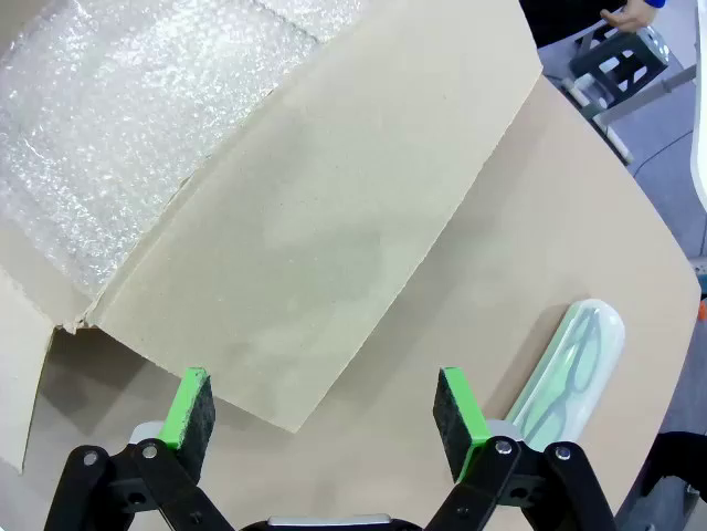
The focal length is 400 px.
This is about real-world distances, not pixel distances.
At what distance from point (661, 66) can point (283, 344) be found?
1862 millimetres

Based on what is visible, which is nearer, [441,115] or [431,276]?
[441,115]

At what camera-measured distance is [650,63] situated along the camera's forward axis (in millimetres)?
1184

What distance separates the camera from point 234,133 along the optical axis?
14.6 centimetres

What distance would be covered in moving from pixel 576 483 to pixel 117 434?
0.243m

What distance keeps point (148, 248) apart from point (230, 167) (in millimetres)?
44

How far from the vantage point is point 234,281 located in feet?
0.526

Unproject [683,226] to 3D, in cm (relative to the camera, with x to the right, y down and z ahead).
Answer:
(171.2, -24.6, 157.0)

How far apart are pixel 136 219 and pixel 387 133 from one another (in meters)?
0.151

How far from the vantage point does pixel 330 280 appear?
0.643 ft

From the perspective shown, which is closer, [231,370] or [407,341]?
[231,370]

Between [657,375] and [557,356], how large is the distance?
173 mm

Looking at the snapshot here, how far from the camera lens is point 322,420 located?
238mm

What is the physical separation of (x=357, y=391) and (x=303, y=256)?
0.107m

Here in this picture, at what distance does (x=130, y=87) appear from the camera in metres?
0.221

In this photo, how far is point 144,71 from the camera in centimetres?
22.4

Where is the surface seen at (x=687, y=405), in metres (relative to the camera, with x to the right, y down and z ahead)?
(1.404, 0.555, 1.194)

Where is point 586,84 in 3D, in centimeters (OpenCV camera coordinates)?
(107.9, -87.8, 149.9)

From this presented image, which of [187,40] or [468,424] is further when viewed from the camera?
[187,40]

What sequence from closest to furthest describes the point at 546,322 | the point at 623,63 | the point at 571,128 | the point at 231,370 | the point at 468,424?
the point at 468,424 < the point at 231,370 < the point at 546,322 < the point at 571,128 < the point at 623,63

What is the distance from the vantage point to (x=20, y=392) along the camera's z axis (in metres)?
0.126

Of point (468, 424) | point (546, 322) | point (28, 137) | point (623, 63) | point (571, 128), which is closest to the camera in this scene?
point (468, 424)

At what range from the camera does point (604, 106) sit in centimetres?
138.1
